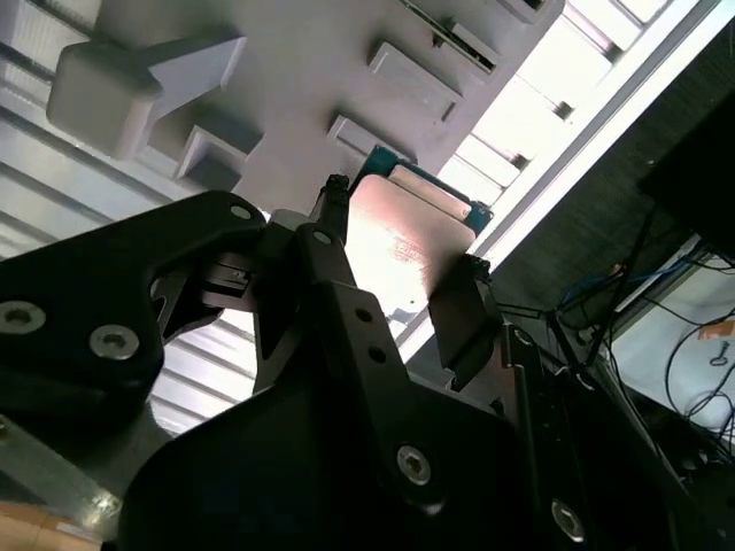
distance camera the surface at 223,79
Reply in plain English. The depth at the surface at 223,79 is 270 mm.
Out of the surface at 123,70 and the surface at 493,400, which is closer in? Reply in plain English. Between the surface at 493,400 and the surface at 123,70, the nearer to the camera turns out to be the surface at 493,400.
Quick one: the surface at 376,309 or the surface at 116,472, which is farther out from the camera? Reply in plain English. In this photo, of the surface at 116,472 and the surface at 376,309, the more distant one is the surface at 376,309.
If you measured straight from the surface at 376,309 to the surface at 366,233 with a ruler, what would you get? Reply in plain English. The distance of the surface at 376,309 from the surface at 366,233 is about 58 mm.
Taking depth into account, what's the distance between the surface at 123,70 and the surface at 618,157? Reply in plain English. The distance of the surface at 123,70 from the surface at 618,157 is about 1250 mm.
